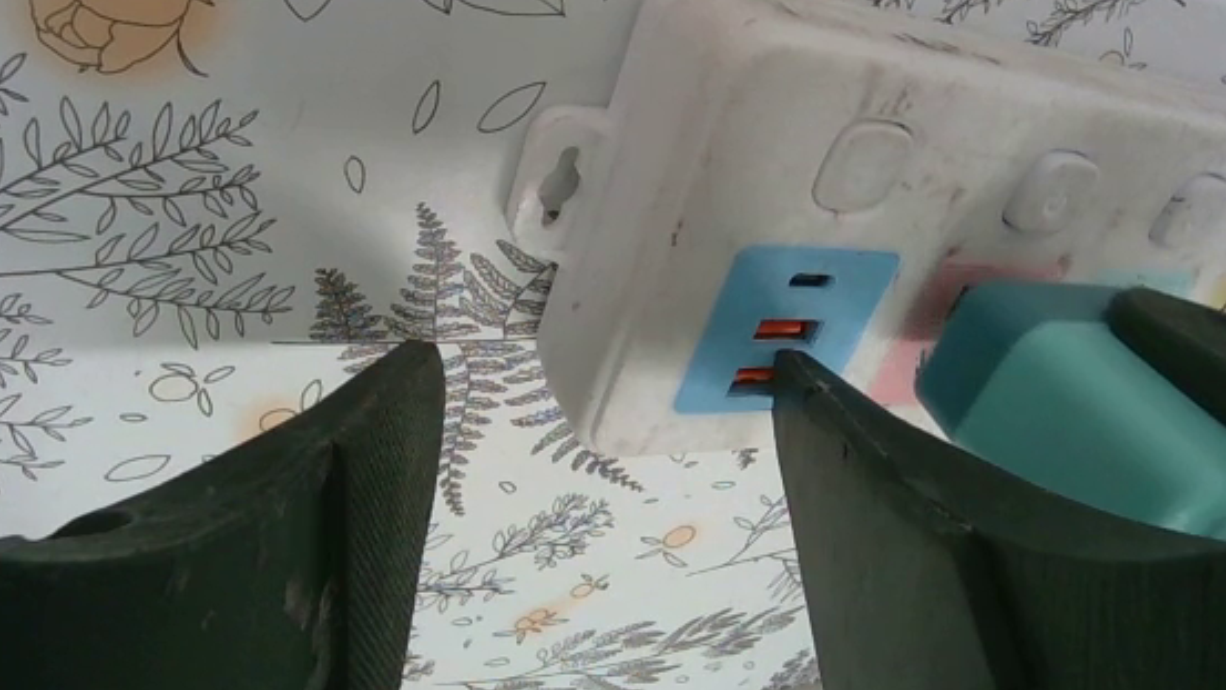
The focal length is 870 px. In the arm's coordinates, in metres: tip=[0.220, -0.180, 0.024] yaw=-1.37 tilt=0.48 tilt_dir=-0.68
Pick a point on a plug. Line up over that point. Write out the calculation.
Plug: pixel (1094, 407)
Where the gripper would land: (604, 362)
Gap right in the image ≈ 0.055 m
Gap up in the image ≈ 0.011 m (measured parallel to the ground, though from here the point appears below the landing spot)
Image right, in the arm's axes = (cos(yaw), sin(yaw)) = (cos(-1.37), sin(-1.37)) = (0.199, -0.980)
Image up, in the arm's axes = (-sin(yaw), cos(yaw)) = (0.980, 0.199)
Move = gap right × image right + gap up × image up = 0.055 × (0.199, -0.980) + 0.011 × (0.980, 0.199) = (0.022, -0.052) m
Goal = tip + move = (0.220, -0.180) + (0.022, -0.052) = (0.242, -0.232) m
Length of the move = √(0.022² + (-0.052)²) = 0.056 m
Lined up already (within 0.02 m)? 0.056 ≥ 0.02, so no
